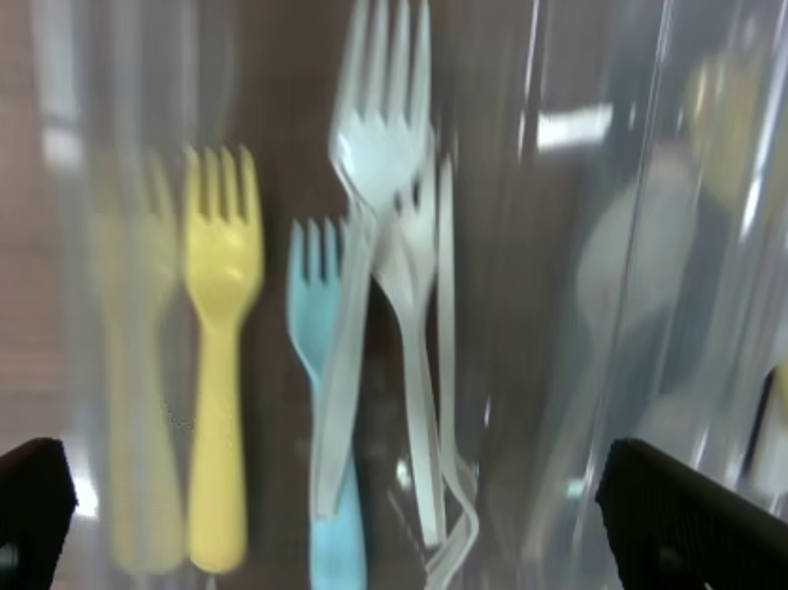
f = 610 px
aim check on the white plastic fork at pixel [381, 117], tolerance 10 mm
no
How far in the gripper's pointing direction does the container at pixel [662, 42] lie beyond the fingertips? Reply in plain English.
The container at pixel [662, 42]: 145 mm.
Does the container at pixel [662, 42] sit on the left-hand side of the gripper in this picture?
no
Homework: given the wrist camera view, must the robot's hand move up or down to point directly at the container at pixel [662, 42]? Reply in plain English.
In the picture, up.
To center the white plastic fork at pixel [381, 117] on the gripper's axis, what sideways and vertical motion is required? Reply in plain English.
Move 14 mm right and 23 mm up.
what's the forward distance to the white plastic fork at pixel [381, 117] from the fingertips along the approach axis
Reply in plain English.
About 131 mm, forward only.
